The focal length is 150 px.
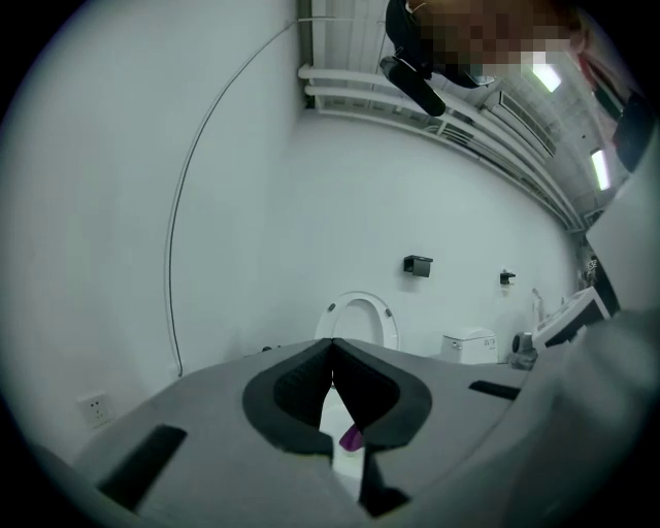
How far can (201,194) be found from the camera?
449mm

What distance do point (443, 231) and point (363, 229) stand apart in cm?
69.9

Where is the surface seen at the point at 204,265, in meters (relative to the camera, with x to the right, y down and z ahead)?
(-0.509, 0.008, 0.531)

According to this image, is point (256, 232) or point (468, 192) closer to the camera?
point (256, 232)

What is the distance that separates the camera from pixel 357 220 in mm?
1097

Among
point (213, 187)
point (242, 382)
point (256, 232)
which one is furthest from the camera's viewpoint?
point (256, 232)

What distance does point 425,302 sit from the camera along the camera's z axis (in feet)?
3.328

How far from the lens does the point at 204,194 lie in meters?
0.465

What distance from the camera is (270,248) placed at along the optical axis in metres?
1.042

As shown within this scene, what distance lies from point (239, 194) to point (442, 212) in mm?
1497

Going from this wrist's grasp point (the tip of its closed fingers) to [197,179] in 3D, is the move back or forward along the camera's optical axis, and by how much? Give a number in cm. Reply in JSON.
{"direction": "forward", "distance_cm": 30.0}

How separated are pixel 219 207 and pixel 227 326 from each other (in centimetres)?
59.9

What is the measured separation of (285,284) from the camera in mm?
1005

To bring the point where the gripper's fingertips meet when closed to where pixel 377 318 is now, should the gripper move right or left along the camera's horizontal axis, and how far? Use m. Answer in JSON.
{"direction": "right", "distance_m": 0.205}

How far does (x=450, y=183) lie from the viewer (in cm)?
119.8

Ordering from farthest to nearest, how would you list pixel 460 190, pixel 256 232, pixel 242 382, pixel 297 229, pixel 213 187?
pixel 460 190, pixel 297 229, pixel 256 232, pixel 213 187, pixel 242 382

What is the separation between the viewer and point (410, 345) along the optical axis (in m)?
0.956

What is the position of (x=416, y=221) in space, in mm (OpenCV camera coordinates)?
(669, -333, 1113)

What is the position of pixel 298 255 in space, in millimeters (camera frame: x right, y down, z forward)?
(-218, -57, 1041)

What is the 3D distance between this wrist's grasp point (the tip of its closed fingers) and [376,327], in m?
0.629

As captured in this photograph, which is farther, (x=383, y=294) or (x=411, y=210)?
(x=411, y=210)

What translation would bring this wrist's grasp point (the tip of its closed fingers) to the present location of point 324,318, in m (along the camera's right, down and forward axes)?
(-0.035, 0.181, 0.536)

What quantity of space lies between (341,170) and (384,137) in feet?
2.213

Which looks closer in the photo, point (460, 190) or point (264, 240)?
point (264, 240)

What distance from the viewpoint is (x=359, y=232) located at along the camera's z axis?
1.082 m

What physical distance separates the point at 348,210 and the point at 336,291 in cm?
58.5

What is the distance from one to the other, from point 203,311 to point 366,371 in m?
0.736
